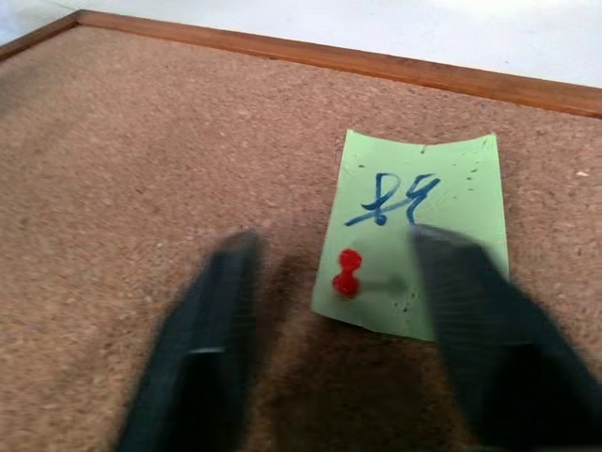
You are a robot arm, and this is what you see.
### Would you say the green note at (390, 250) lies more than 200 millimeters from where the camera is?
no

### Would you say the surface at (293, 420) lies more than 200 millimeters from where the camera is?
no

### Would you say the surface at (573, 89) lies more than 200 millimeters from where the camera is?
no

